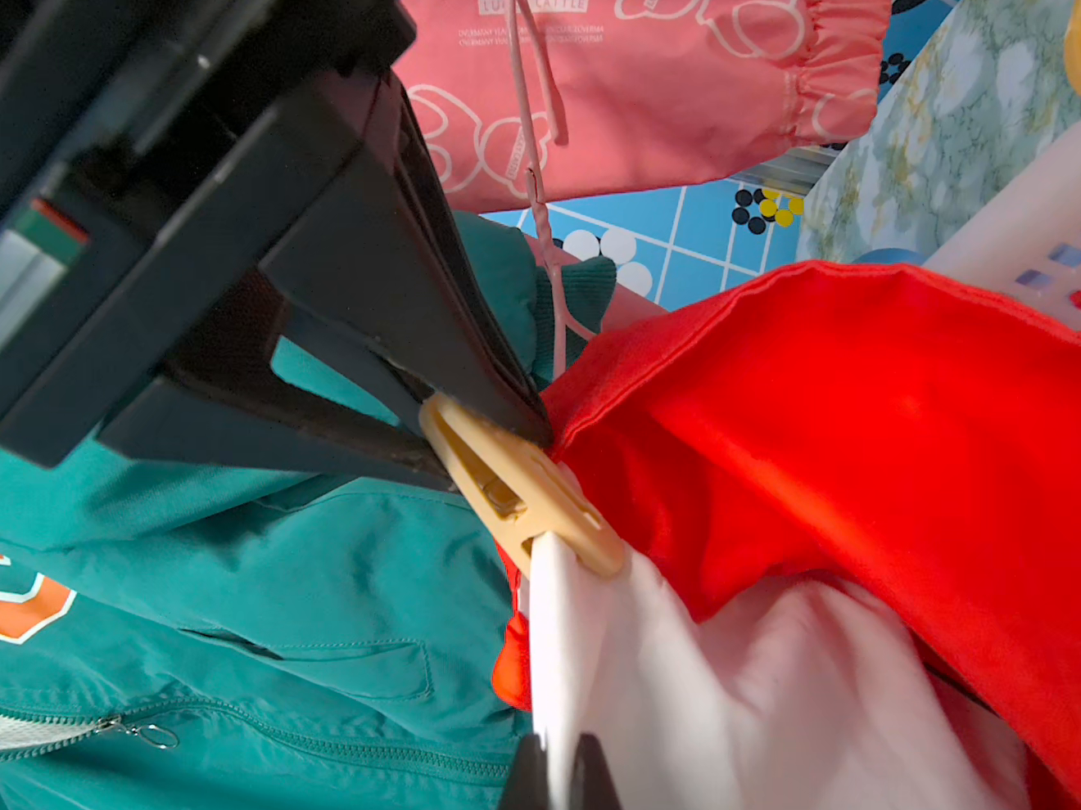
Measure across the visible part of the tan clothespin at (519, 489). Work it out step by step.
Physical size ≈ 1.9 cm
Opposite edges: (481, 520), (554, 462)
Apparent size = √((554 - 481)² + (520 - 462)²) = 93 px
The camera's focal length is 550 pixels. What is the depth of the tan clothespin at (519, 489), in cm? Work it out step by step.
Depth = focal length × physical size / apparent size = 550 × 1.9 / 93 = 11.2 cm
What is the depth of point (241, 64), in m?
0.06
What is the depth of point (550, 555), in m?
0.10
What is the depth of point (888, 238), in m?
0.41
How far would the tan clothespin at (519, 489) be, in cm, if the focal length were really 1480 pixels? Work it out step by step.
Depth = focal length × physical size / apparent size = 1480 × 1.9 / 93 = 30.2 cm
